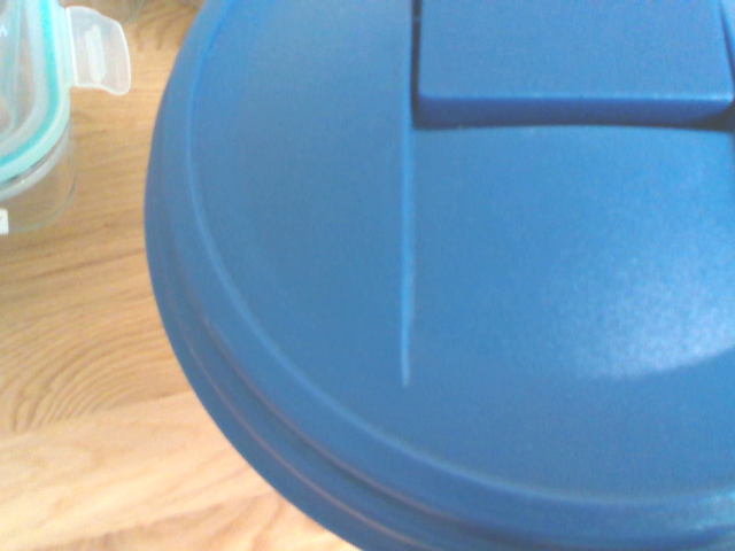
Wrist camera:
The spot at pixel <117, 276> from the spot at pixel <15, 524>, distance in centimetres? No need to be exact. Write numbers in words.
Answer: eleven centimetres
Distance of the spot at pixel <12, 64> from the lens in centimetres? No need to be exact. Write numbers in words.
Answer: thirty centimetres
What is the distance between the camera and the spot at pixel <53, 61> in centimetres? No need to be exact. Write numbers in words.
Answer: thirty centimetres
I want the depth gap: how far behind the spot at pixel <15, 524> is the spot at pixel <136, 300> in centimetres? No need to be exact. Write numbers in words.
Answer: four centimetres
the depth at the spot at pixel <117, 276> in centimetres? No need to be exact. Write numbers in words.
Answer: thirty-three centimetres
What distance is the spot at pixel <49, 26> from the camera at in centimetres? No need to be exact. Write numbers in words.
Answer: thirty-one centimetres
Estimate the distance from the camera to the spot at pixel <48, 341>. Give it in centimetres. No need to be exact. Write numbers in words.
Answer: thirty-two centimetres
